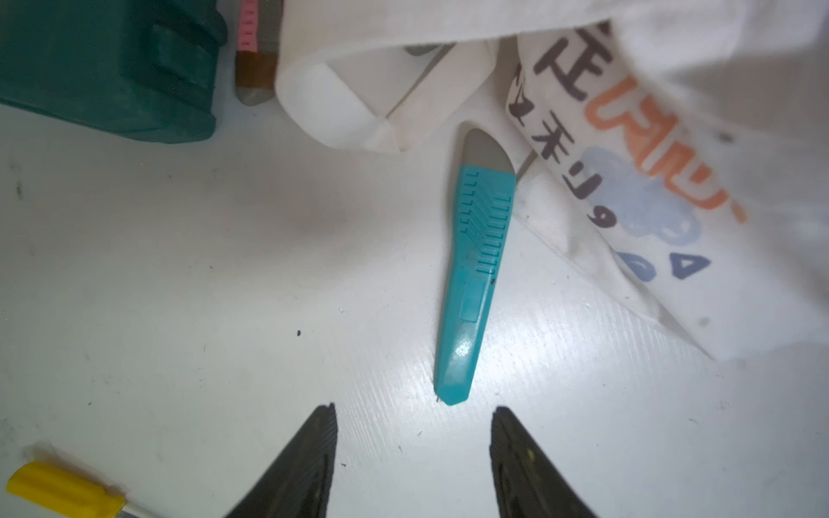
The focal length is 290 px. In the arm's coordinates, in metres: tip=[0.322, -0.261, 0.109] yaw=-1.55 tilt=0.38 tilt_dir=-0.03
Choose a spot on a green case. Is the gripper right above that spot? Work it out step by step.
Green case: at (110, 65)
Going straight down, the gripper lands at: (410, 326)
Offset right in the picture ≈ -0.123 m
Offset up in the picture ≈ 0.123 m
Picture right, in the arm's axes = (cos(yaw), sin(yaw)) = (cos(-1.55), sin(-1.55)) = (0.021, -1.000)
Picture up, in the arm's axes = (-sin(yaw), cos(yaw)) = (1.000, 0.021)
Move = offset right × picture right + offset up × picture up = -0.123 × (0.021, -1.000) + 0.123 × (1.000, 0.021) = (0.120, 0.126) m
New position = tip + move = (0.322, -0.261) + (0.120, 0.126) = (0.442, -0.135) m
Length of the move = √(0.120² + 0.126²) = 0.174 m
Lined up (within 0.02 m)? 0.174 ≥ 0.02, so no
